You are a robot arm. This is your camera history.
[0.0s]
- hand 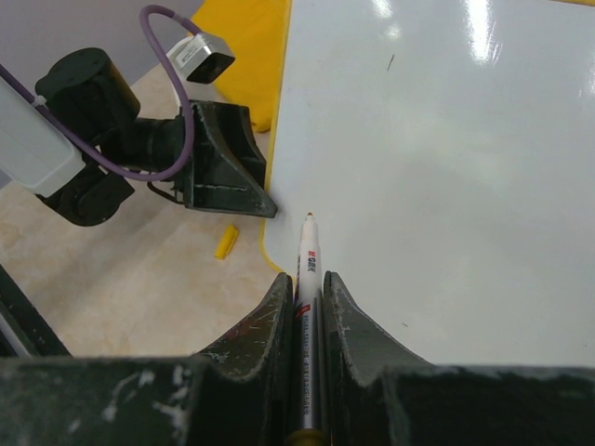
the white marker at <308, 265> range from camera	6.2in
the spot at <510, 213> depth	10.1in
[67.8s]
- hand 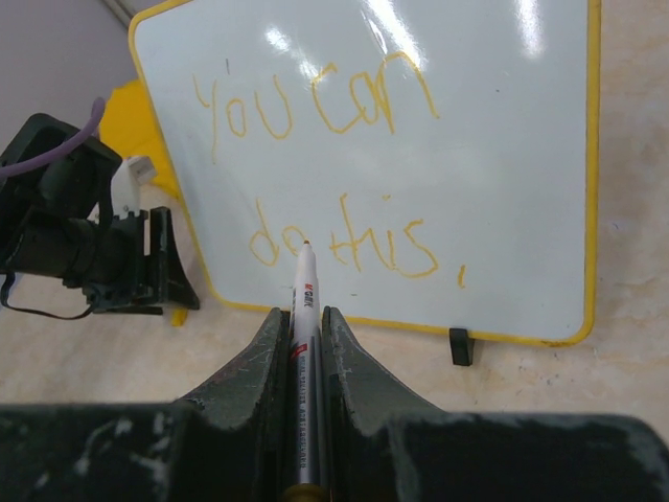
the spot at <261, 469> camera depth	2.9in
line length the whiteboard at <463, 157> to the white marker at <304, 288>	6.7in
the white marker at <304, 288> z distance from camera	6.4in
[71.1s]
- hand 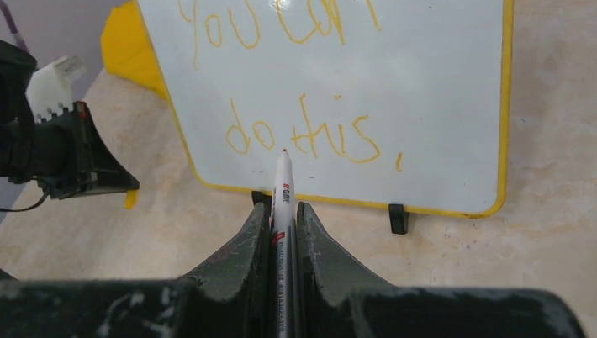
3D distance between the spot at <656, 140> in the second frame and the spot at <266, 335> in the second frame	16.5in
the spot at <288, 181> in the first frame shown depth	14.8in
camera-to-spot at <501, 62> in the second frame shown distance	10.0in
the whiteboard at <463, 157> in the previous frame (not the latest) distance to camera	11.3in
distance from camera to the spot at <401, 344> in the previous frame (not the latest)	15.4in
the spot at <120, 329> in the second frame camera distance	21.6in
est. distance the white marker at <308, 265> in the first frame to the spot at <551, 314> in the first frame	7.8in
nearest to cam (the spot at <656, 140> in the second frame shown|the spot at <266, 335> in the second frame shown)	The spot at <266, 335> in the second frame shown
